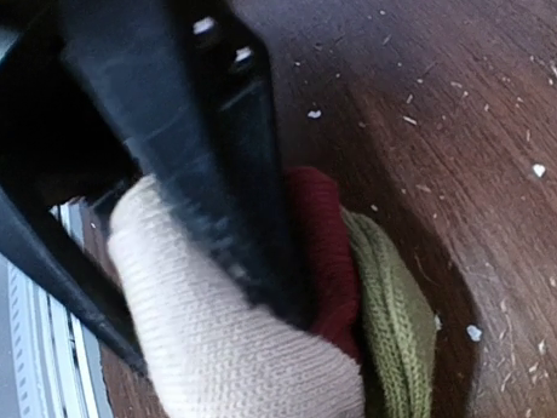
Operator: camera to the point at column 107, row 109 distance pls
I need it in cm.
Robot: 6.6 centimeters
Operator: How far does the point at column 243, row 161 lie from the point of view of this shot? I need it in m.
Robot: 0.072 meters
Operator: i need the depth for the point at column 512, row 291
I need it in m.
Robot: 0.083 meters
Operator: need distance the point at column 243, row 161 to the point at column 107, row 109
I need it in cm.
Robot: 2.6 centimeters
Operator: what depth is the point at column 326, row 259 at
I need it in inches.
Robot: 3.5 inches
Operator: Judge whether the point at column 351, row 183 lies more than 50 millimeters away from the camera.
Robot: yes
